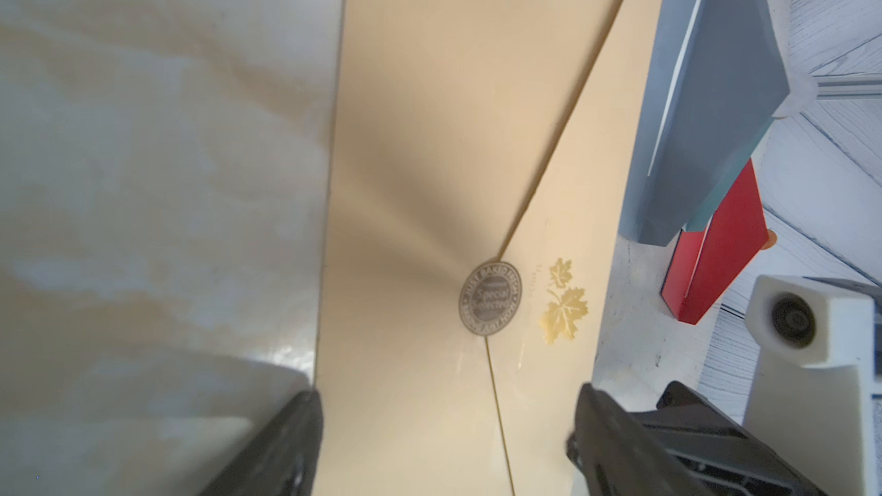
Quick one: lateral offset from the jaws to the round sticker, in centimeters? Reply in plain English. 1.8 cm to the right, more or less.
Given the gripper's current pointing direction, how far ahead of the fingertips is the round sticker, in centimeters? Reply in plain English. 3.2 cm along the approach axis.
